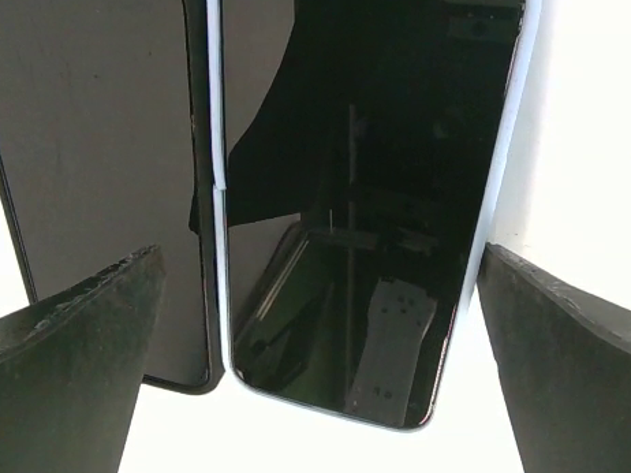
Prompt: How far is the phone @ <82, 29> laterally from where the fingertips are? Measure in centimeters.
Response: Left: 6.3 cm

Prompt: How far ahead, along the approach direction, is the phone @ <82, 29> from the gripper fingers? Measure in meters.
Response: 0.042 m

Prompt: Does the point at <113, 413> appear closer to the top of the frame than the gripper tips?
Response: No

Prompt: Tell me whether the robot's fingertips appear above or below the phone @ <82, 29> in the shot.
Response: Below

